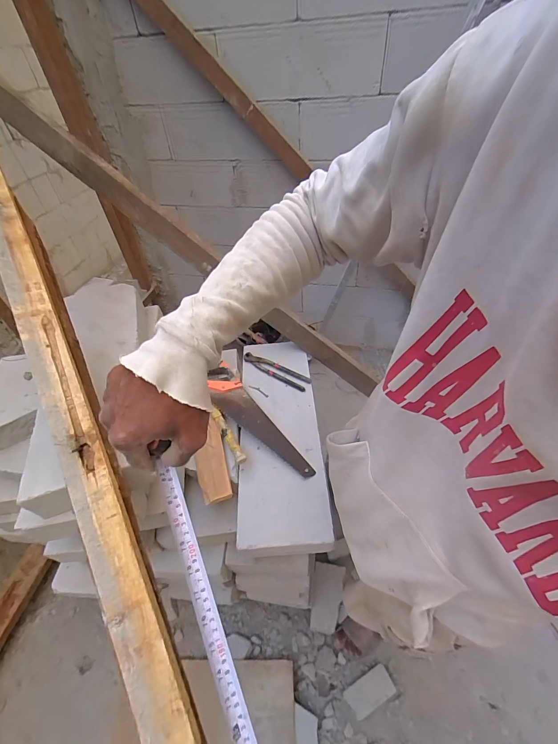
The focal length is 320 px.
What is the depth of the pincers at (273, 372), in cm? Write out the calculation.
Edge pixels: (244, 354), (310, 384)
Actual size ≈ 21.4 cm
Size in the image = √((310 - 244)² + (384 - 354)²) = 72 px
Depth = focal length × actual size / size in the image = 320 × 21.4 / 72 = 95.1 cm
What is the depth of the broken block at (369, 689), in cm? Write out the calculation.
Edge pixels: (350, 707), (390, 677)
Actual size ≈ 15.5 cm
Size in the image = √((390 - 350)² + (707 - 677)²) = 50 px
Depth = focal length × actual size / size in the image = 320 × 15.5 / 50 = 99.2 cm
